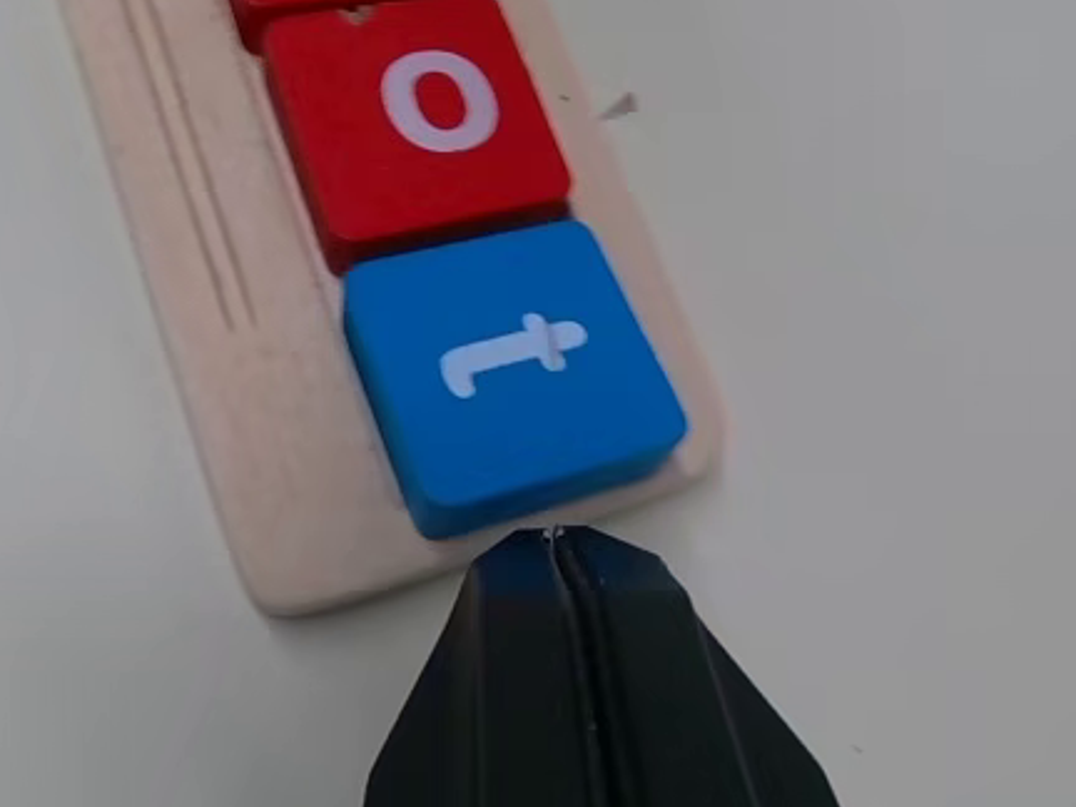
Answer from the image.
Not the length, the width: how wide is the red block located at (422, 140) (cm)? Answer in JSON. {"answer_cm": 2.8}
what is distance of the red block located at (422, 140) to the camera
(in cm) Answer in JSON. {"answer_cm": 10.4}
